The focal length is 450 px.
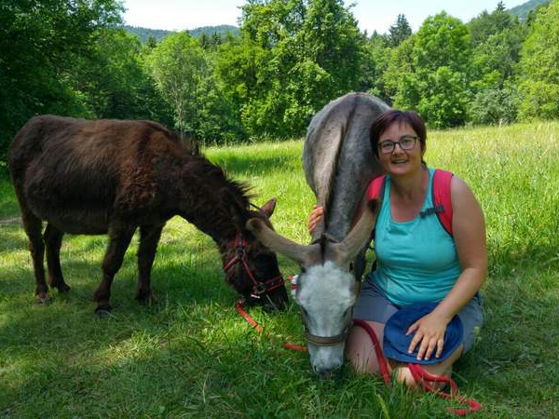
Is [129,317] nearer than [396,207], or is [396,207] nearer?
[396,207]

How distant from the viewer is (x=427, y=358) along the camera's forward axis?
260 cm

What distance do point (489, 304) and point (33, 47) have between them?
14775 mm

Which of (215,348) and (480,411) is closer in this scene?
(480,411)

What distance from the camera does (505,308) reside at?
3.70m

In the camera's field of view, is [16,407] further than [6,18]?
No

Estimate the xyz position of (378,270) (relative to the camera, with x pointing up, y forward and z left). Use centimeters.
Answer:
(-44, 326, -72)

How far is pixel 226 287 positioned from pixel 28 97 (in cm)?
1271

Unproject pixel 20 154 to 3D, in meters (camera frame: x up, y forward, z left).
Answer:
(0.58, 4.55, 2.71)

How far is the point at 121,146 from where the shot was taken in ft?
13.3

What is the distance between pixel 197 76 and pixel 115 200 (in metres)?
50.3

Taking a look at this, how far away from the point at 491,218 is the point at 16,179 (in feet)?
17.4

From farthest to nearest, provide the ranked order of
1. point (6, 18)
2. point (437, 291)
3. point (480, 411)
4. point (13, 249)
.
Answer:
point (6, 18) > point (13, 249) > point (437, 291) > point (480, 411)

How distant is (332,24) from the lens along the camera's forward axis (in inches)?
1284

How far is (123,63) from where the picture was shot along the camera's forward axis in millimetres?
40843

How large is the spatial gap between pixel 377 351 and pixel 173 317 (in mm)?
1885

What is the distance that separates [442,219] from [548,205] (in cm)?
288

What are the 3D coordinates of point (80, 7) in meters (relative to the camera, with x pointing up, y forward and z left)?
(7.83, 17.03, 7.73)

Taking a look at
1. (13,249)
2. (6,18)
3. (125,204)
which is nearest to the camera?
(125,204)

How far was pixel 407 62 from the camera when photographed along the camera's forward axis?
59.8 metres

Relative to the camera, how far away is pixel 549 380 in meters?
2.82

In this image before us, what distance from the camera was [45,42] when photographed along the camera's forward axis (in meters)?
15.8

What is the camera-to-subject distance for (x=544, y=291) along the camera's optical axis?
386cm
